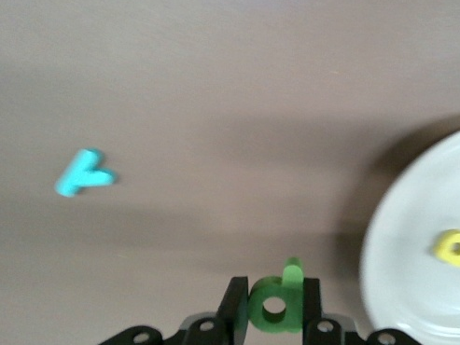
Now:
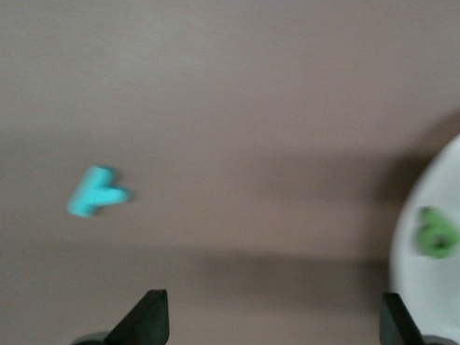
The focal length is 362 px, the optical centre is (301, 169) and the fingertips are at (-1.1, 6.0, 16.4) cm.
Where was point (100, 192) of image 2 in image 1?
[87, 174]
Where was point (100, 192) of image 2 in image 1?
[87, 174]
